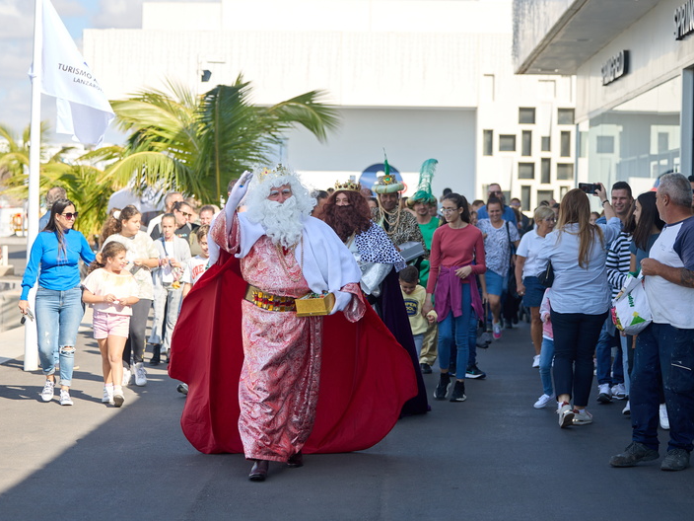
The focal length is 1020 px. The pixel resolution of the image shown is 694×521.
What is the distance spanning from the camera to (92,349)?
43.6ft

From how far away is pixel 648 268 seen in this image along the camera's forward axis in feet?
21.9

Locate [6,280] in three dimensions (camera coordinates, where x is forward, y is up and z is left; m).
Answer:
(26.06, -0.52, 8.74)

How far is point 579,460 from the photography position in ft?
22.7

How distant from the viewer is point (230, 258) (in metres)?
7.00

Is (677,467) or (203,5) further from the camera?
(203,5)

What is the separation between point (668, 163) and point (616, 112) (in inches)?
148

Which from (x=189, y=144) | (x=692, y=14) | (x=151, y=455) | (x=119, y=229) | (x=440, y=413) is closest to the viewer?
(x=151, y=455)

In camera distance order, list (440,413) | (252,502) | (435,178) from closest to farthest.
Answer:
(252,502) < (440,413) < (435,178)

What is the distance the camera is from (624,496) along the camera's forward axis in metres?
5.94

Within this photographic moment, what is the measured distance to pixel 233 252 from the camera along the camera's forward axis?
6.52 meters

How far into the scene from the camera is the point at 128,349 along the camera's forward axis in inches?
401

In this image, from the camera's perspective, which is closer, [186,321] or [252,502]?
[252,502]

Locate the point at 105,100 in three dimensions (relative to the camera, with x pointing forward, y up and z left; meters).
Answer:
(12.10, 1.91, 2.87)

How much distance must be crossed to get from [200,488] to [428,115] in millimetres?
30737

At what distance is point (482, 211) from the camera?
54.5ft

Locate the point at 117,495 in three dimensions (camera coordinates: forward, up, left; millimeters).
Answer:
(5900, -1365, 1330)

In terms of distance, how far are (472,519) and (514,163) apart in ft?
96.8

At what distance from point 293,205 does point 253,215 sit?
0.86ft

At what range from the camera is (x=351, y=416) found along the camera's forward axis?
23.5ft

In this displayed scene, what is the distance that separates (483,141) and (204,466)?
2900 cm

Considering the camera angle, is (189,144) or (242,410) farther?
(189,144)

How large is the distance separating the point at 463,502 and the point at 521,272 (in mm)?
5887
